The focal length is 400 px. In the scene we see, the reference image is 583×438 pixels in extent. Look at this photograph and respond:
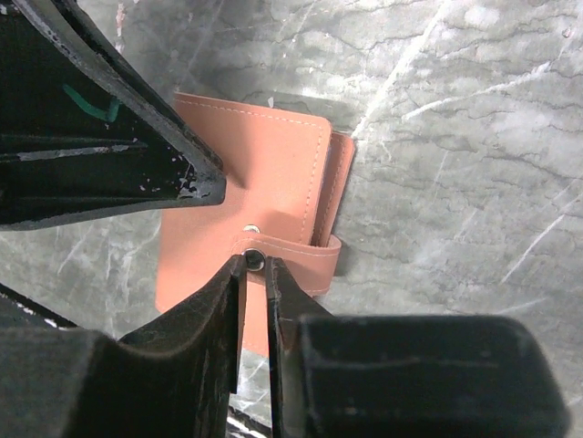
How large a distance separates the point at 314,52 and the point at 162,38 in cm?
7.3

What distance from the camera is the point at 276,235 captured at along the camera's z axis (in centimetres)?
16.4

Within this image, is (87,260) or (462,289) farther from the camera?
(87,260)

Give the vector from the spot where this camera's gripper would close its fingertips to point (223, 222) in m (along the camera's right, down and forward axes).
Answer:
(-0.016, -0.017, 0.022)

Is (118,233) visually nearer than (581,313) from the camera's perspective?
No

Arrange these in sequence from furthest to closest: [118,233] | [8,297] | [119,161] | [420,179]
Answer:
[8,297]
[118,233]
[420,179]
[119,161]

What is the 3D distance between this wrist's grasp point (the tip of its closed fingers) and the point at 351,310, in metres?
0.053

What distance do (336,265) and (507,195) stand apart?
0.071 m

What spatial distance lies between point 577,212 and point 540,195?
12mm

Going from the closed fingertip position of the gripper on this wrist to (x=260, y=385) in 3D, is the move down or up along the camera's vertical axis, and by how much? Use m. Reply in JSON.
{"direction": "down", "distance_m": 0.069}

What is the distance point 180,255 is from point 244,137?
2.53 inches

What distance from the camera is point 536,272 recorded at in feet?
0.482

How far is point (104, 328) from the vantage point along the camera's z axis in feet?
0.787

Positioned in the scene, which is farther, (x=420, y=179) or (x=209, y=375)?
(x=420, y=179)

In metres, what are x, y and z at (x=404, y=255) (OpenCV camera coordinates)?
(0.046, 0.015, 0.162)

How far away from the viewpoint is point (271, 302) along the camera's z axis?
97 millimetres

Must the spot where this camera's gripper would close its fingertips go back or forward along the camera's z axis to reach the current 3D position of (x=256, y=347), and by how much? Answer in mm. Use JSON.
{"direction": "forward", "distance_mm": 30}

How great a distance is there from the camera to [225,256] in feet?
0.572

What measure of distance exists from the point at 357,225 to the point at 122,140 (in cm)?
9.6

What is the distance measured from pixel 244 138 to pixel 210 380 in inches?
4.10

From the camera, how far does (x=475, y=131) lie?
0.142 m

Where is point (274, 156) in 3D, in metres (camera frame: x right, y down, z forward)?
(-0.007, -0.024, 0.155)

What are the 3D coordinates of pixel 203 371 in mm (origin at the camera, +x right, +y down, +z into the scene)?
(-15, 26, 67)

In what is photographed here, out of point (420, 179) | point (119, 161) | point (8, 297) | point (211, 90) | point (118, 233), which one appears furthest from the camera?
point (8, 297)

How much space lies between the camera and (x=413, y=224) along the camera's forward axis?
0.158 meters

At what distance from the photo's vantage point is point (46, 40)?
0.343ft

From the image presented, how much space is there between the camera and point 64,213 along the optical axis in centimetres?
12.5
